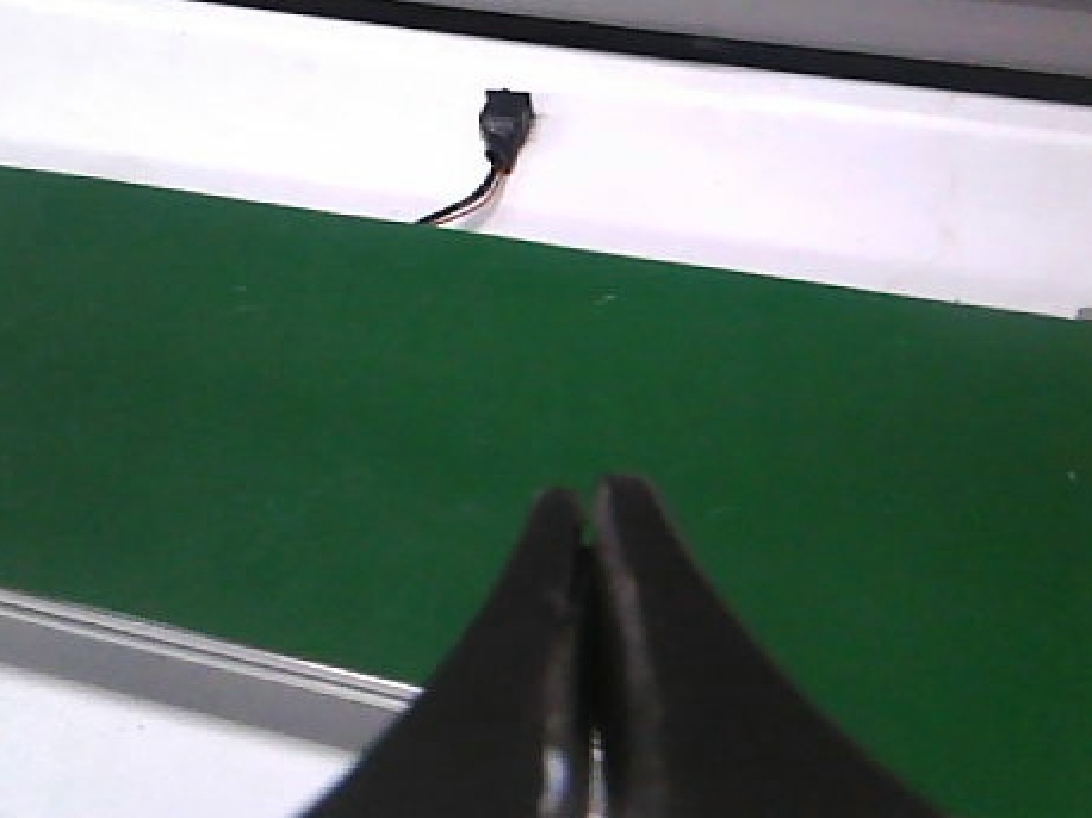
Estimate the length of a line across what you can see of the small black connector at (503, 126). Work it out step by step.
Physical size ≈ 3.5 cm
Edges: (492, 166), (514, 91)
Size in pixels = sqrt((514 - 492)^2 + (166 - 91)^2) = 78 px
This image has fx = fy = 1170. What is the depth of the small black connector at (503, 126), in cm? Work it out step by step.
Depth = focal length * physical size / size in pixels = 1170 * 3.5 / 78 = 52.5 cm
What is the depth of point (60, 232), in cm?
41.0
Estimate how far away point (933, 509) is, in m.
0.314
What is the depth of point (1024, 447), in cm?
32.3
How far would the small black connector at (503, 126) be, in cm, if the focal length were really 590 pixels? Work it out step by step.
Depth = focal length * physical size / size in pixels = 590 * 3.5 / 78 = 26.5 cm
